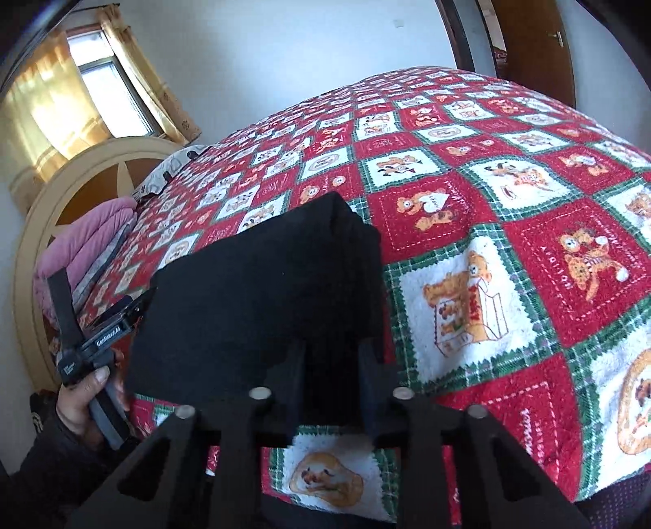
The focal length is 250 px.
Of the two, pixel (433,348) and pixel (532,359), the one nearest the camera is pixel (532,359).
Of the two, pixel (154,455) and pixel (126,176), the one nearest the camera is pixel (154,455).
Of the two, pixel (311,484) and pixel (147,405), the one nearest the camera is pixel (311,484).
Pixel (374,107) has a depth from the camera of 48 centimeters.
